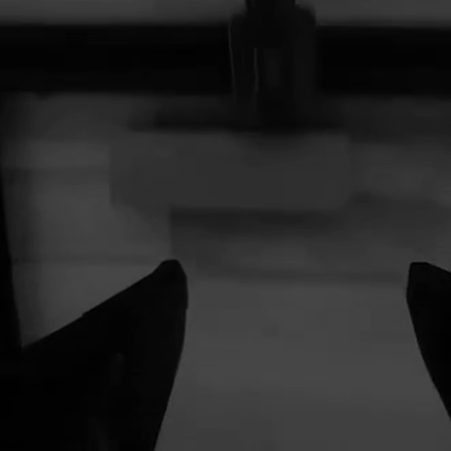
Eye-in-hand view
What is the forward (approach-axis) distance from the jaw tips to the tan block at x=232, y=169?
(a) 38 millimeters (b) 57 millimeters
(a) 38 millimeters
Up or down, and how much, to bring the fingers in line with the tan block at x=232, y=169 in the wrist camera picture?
up by 20 millimeters
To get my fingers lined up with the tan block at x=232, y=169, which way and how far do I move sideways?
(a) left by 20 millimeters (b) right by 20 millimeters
(a) left by 20 millimeters
